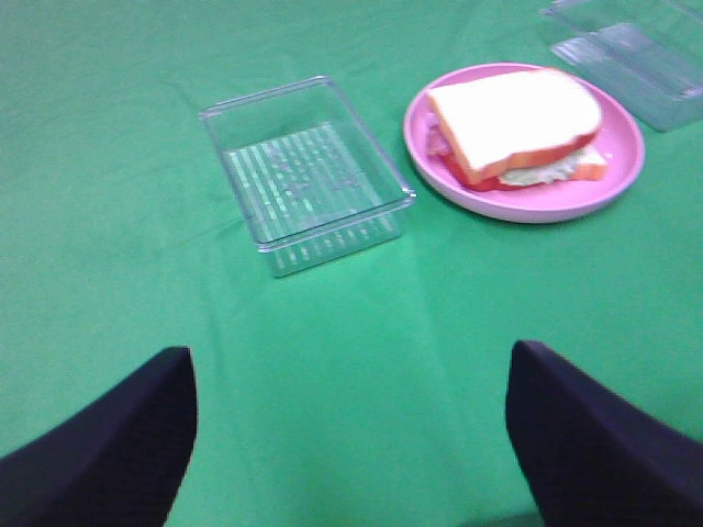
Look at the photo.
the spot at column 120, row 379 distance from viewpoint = 39 cm.
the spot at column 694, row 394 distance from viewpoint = 37 cm.
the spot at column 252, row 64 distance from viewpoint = 65 cm.
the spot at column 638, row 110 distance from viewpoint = 55 cm.
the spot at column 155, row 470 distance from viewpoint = 10 cm.
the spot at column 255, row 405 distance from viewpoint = 38 cm.
